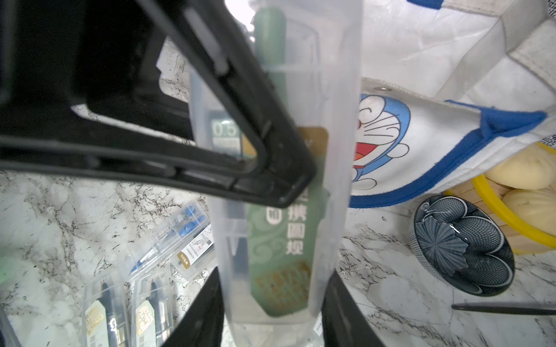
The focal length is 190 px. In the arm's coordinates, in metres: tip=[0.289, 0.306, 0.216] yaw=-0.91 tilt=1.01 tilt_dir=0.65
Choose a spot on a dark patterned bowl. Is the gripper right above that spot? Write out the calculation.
Dark patterned bowl: pixel (460, 246)
Spot straight below the gripper: (269, 289)
Gap right in the picture ≈ 0.274 m
Gap up in the picture ≈ 0.051 m
Picture right, in the arm's axes = (cos(yaw), sin(yaw)) = (cos(-0.91), sin(-0.91)) = (0.614, -0.790)
Picture up, in the arm's axes = (-sin(yaw), cos(yaw)) = (0.790, 0.614)
Move = gap right × picture right + gap up × picture up = 0.274 × (0.614, -0.790) + 0.051 × (0.790, 0.614) = (0.209, -0.185) m
Goal = tip + move = (0.289, 0.306) + (0.209, -0.185) = (0.498, 0.121) m
Length of the move = √(0.209² + (-0.185)²) = 0.279 m
Lined up (within 0.02 m)? 0.279 ≥ 0.02, so no
